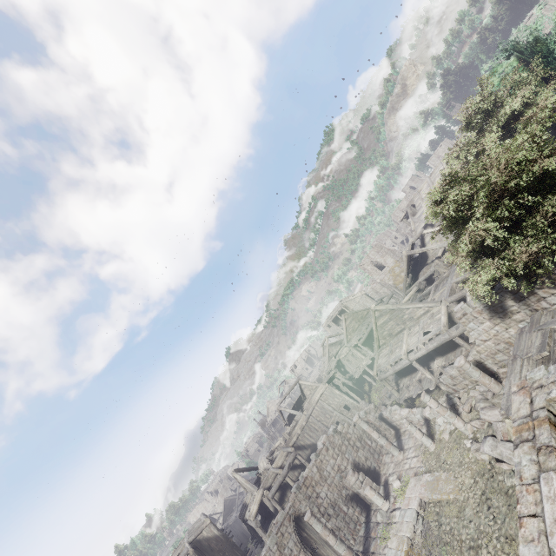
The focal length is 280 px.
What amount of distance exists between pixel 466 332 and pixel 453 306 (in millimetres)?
4323

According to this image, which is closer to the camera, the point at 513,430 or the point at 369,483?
the point at 513,430

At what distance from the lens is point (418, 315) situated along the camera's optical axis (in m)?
21.3

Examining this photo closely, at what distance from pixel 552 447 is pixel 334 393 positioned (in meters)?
35.2

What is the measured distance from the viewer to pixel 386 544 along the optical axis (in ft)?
50.4

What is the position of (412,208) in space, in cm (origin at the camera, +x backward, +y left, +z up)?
(-3894, -1880, 967)

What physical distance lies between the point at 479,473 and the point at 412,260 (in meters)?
22.6

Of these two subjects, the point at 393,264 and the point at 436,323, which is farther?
the point at 393,264

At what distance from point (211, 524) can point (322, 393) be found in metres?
17.6

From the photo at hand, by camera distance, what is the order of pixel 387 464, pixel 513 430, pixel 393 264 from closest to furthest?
pixel 513 430, pixel 387 464, pixel 393 264

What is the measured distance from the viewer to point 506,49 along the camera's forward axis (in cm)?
2300

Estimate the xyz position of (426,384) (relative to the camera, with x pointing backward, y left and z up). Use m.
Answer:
(-21.08, -11.30, -8.07)

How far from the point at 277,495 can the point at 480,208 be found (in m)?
31.8

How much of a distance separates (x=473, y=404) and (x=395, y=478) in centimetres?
811

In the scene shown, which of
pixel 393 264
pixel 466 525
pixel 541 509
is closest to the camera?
pixel 541 509

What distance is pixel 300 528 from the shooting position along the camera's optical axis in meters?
18.0

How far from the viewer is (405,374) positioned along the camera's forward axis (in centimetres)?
2519

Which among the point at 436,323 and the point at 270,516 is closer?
the point at 436,323

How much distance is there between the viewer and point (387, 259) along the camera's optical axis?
172 feet

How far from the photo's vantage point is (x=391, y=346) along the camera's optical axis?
24078 mm

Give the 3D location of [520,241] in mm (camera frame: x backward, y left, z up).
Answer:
(-11539, -10079, 1496)

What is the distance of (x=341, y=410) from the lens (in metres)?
35.0

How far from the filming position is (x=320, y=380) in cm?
7412
